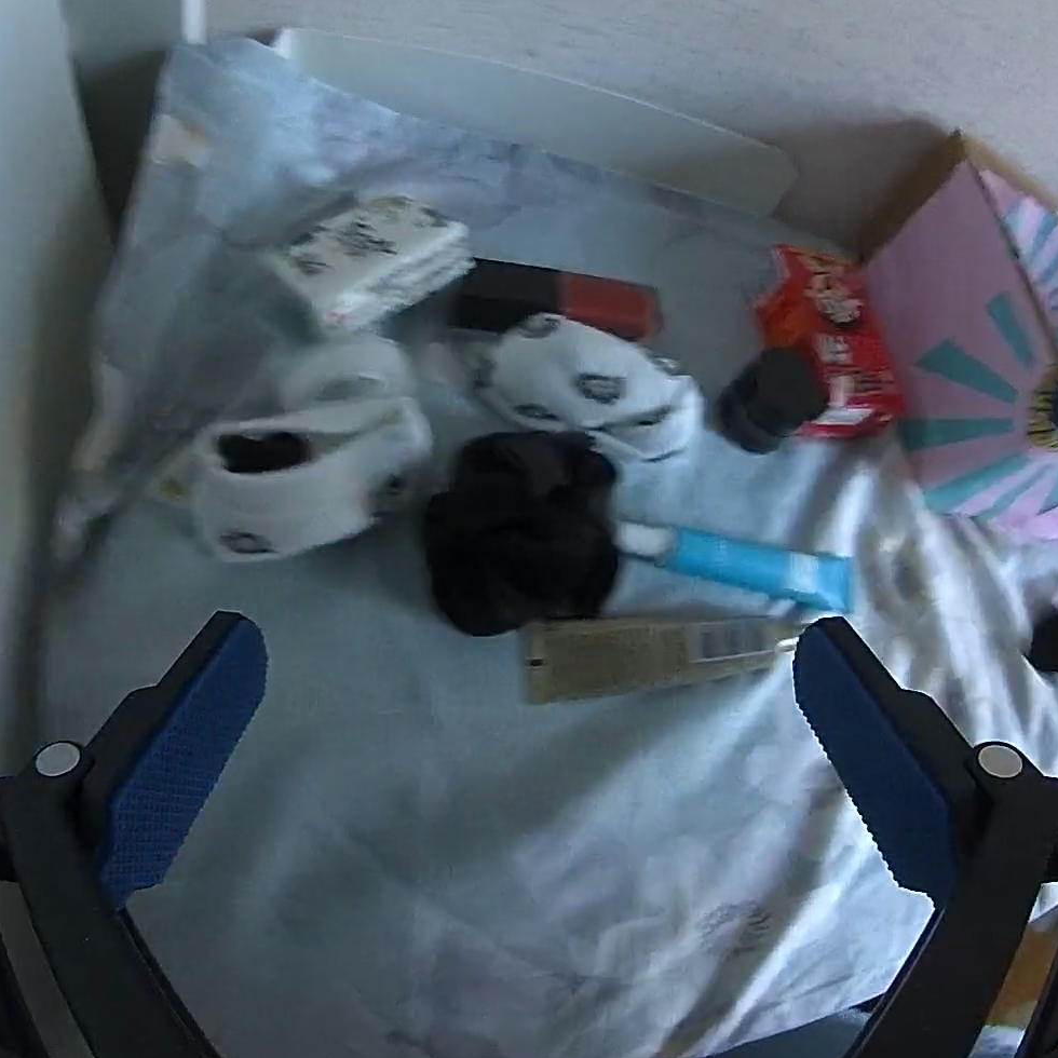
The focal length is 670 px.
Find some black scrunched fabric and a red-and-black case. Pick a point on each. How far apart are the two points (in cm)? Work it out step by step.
Black scrunched fabric: at (524, 531), depth ≈ 19.2 cm
Red-and-black case: at (567, 299), depth ≈ 24.1 cm
Offset across the image ≈ 8.2 cm
Depth offset = 24.1 - 19.2 = 4.9 cm
Total distance = √(offset across the image² + depth offset²) = √(8.2² + 4.9²) = 9.6 cm
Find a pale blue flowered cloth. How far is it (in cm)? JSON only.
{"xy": [426, 855], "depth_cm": 15.6}
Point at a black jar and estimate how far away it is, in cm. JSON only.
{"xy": [772, 402], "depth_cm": 23.8}
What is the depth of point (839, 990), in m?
0.16
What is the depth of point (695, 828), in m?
0.18
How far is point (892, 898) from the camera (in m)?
0.18
